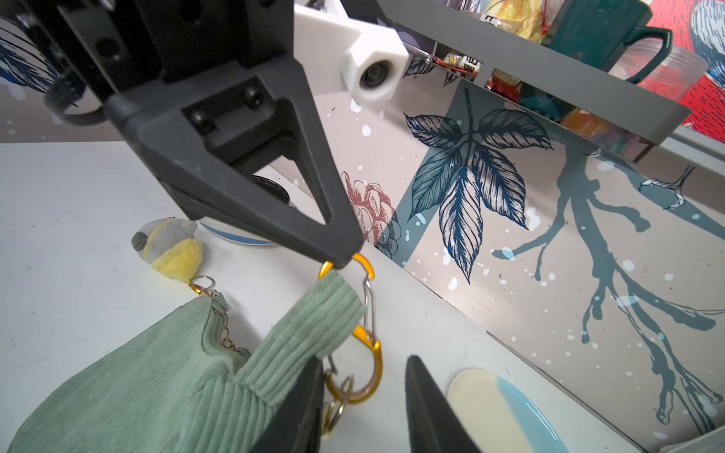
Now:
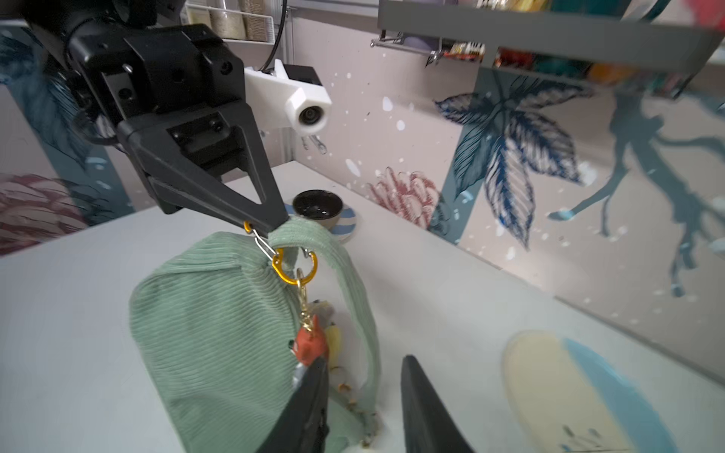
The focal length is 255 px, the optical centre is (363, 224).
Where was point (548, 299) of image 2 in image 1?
[483, 335]
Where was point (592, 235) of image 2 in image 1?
[526, 277]
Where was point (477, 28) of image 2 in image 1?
[478, 42]
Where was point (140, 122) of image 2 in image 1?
moved
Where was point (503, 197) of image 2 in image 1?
[455, 227]
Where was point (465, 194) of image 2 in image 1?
[419, 216]
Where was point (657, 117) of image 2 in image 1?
[596, 181]
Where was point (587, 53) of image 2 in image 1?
[578, 98]
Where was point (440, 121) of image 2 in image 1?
[407, 137]
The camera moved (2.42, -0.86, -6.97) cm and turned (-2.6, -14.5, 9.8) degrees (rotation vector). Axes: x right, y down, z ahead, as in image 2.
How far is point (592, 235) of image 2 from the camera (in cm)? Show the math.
Same point in image 1: (526, 277)
Lens distortion: small
Without the rotation = (526, 277) rotated by (2.6, 14.5, -9.8) degrees = (643, 235)
Parallax in x = 643 - 592 = 51 px
Pixels from centre = 643 - 363 = 280 px
Depth = (focal length × move right - pixels from centre × move ahead) / parallax = (255 × 2.42 - 280 × (-6.97)) / 51 = (617.1 - (-1951.6)) / 51 = 2568.7 / 51 = 50.4 cm
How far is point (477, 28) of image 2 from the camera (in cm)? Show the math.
Same point in image 1: (478, 42)
Lens distortion: small, but non-square pixels can throw off triangulation
Estimated depth ≈ 31.9 cm
